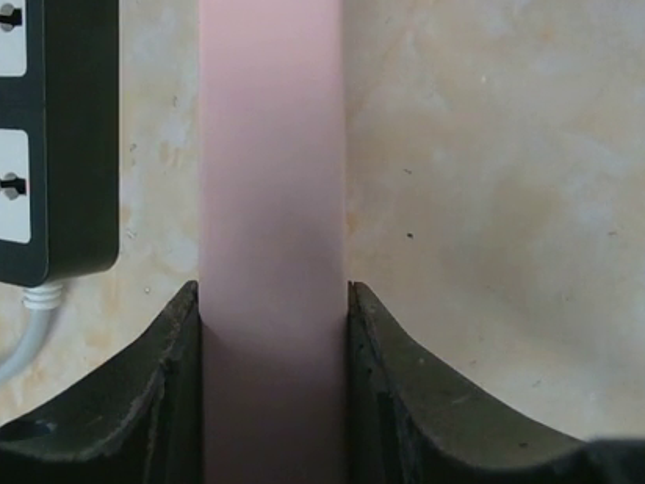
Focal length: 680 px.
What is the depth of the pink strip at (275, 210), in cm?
12.1
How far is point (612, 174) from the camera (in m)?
0.15
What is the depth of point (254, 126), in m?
0.12
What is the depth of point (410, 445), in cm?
8.1
